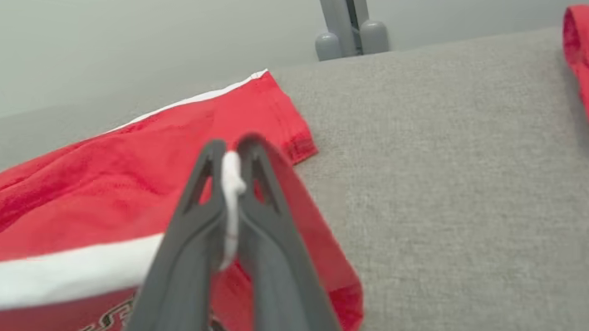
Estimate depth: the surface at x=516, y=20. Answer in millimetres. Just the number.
597

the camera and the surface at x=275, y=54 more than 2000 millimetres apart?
no

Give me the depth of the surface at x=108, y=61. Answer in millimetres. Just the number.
770

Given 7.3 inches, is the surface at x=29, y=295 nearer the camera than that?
yes

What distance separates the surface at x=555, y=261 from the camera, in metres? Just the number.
0.191

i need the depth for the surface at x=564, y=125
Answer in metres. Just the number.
0.242

